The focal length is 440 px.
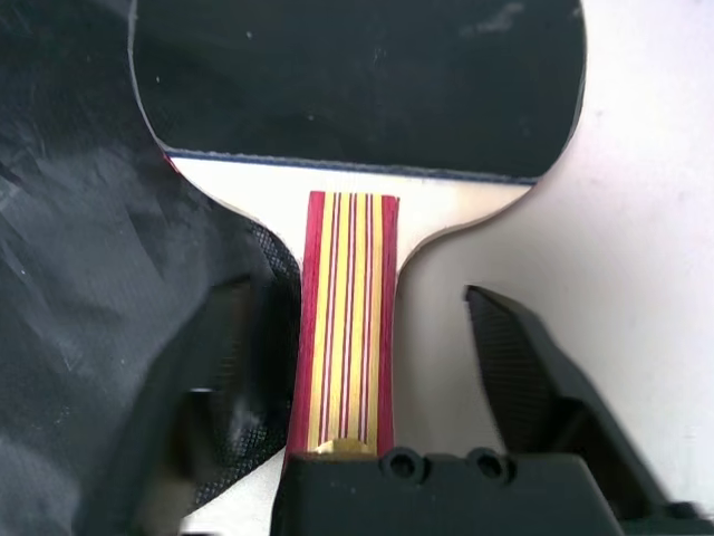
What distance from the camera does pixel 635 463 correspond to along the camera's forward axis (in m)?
0.078

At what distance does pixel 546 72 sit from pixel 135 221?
0.148 m

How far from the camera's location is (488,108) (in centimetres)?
14.7

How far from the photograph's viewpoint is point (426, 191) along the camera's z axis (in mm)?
142

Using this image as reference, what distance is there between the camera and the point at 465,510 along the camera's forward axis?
0.061m

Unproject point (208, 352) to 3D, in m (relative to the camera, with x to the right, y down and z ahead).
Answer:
(-0.031, 0.018, 0.094)

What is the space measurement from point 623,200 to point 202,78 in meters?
0.146

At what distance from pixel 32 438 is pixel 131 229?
0.072 meters

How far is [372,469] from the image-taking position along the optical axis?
0.065 meters

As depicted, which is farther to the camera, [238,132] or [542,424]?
[238,132]

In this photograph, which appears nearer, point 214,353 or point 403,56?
point 214,353

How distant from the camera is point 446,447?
13.7 centimetres

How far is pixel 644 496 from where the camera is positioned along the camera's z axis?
2.92 inches

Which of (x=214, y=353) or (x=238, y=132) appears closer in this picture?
(x=214, y=353)

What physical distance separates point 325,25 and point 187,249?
90 millimetres

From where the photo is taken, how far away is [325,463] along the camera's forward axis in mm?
65

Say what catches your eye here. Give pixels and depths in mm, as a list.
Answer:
- striped wooden handle (348, 335): 119 mm

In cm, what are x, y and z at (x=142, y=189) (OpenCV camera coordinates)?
(-7.1, -2.7, 14.9)
